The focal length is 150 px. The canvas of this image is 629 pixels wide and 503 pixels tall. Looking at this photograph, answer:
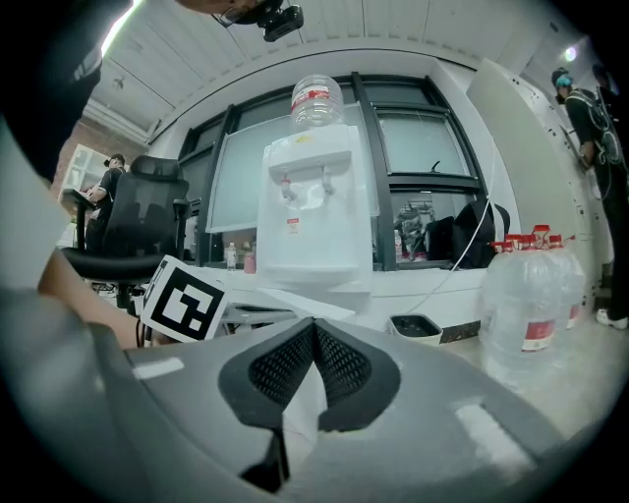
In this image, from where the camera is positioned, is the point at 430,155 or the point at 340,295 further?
the point at 430,155

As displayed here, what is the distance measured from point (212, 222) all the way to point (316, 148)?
1463mm

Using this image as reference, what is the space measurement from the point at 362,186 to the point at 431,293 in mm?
655

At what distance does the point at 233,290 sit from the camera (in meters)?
0.830

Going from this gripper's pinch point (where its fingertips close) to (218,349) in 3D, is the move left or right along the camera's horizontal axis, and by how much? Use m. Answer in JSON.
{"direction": "left", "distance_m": 0.037}

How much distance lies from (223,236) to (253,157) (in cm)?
84.3

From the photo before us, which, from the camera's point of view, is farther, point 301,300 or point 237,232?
point 237,232

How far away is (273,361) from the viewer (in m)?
0.062

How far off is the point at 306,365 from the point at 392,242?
982 millimetres

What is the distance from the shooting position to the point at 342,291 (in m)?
0.311

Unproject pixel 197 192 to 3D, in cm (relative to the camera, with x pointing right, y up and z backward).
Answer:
(-143.4, 68.8, -149.3)

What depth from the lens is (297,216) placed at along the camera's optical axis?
39.3cm

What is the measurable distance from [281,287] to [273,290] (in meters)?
0.021

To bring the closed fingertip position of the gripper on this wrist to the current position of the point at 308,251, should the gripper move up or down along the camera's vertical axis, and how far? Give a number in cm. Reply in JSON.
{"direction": "up", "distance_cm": 4.3}

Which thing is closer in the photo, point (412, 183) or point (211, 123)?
point (412, 183)

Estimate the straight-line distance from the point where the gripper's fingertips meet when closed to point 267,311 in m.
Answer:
0.110

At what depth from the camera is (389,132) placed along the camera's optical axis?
1.012m

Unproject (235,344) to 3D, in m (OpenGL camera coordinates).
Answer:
(-0.039, -0.048, -0.061)

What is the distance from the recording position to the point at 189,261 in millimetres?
1400

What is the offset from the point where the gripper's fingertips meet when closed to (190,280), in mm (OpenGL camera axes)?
(-102, 24, -1)

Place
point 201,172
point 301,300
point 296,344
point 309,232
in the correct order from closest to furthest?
point 296,344, point 301,300, point 309,232, point 201,172

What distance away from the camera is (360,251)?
0.311 metres

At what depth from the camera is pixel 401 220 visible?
100.7 cm

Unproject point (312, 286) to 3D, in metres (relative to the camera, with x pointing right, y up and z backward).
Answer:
(-0.004, -0.087, -0.331)

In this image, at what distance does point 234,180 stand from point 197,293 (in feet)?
5.194

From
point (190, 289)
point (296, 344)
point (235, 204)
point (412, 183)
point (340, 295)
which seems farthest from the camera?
point (235, 204)

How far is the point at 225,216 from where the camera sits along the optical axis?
4.355 feet
